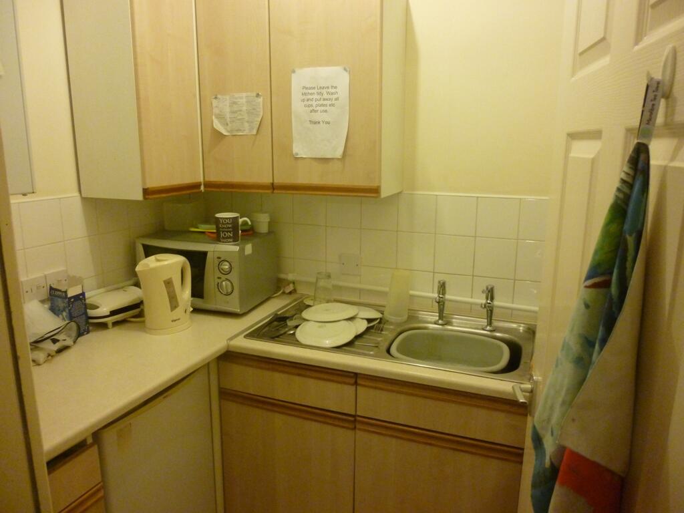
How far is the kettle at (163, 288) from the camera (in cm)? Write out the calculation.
Opposite edges: (163, 254), (163, 333)
Physical size ≈ 27.9 cm
Size in pixels = 333 - 254 = 79 px
Focal length ≈ 490 px
Depth = focal length * physical size / size in pixels = 490 * 27.9 / 79 = 173.1 cm
